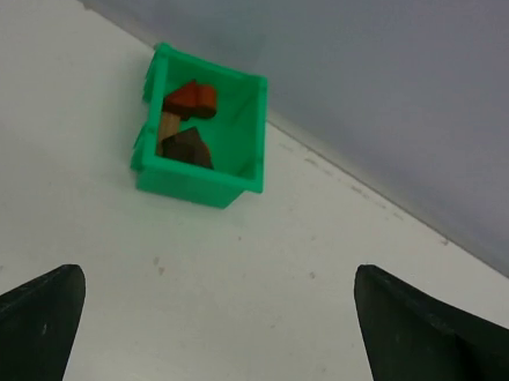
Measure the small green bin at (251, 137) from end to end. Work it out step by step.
Real size ≈ 15.7 cm
Endpoints: (192, 201), (216, 64)
Size in the image = √((216 - 192)² + (201 - 64)²) = 139 px
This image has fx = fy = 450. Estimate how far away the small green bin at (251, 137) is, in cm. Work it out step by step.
Depth = focal length × real size / size in the image = 450 × 15.7 / 139 = 50.8 cm
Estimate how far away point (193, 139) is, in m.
0.467
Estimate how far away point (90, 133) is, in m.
0.461
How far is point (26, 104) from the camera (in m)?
0.441
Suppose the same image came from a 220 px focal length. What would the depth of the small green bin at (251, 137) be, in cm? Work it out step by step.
Depth = focal length × real size / size in the image = 220 × 15.7 / 139 = 24.8 cm
